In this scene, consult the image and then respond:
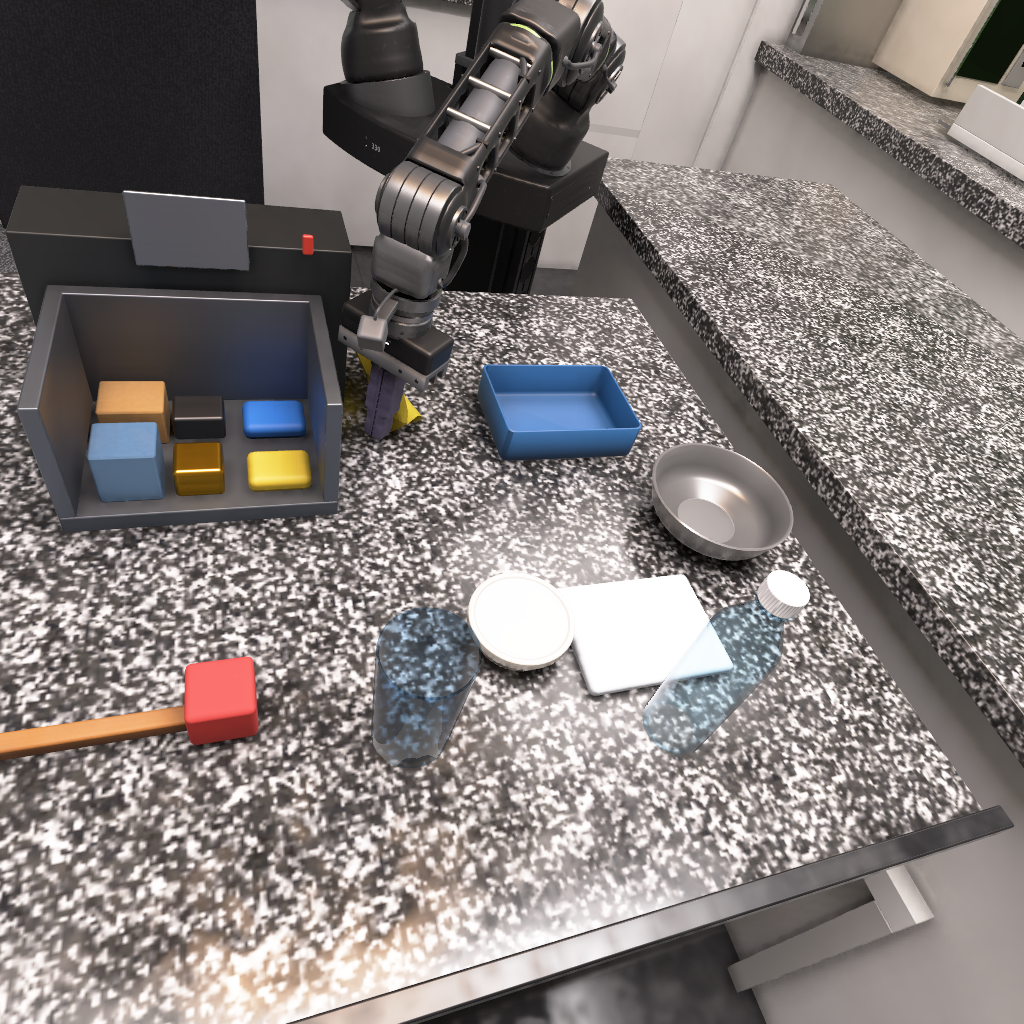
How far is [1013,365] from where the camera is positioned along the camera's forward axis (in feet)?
4.108

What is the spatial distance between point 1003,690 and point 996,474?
0.409 meters

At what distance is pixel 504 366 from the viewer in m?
0.895

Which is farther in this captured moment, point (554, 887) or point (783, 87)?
point (783, 87)

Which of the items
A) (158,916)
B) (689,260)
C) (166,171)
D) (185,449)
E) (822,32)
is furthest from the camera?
(822,32)

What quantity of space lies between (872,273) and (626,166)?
0.562 metres

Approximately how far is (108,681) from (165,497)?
0.618ft

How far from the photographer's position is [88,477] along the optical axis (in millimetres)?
671

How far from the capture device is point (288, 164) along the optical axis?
2.338 meters

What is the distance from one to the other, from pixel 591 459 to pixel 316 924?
1.919 feet

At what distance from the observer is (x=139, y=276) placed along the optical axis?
66.8cm

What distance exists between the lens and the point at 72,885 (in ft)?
1.532

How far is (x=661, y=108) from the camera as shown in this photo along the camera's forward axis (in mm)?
2500

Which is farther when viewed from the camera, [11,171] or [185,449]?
[11,171]

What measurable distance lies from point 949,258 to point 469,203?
1788 millimetres

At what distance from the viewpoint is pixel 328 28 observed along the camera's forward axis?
208.6 centimetres

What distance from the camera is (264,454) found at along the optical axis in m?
0.713

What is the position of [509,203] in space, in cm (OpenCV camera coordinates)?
(-0.4, -50.8, 114.2)

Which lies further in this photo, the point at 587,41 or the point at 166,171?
the point at 166,171

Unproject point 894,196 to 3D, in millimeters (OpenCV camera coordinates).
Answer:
(1120, -924, 2030)

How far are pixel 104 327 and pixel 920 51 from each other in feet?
9.021

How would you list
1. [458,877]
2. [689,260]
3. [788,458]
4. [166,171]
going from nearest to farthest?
[458,877]
[788,458]
[689,260]
[166,171]

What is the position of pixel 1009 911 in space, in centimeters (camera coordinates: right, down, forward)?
(55.8, 44.8, 77.7)
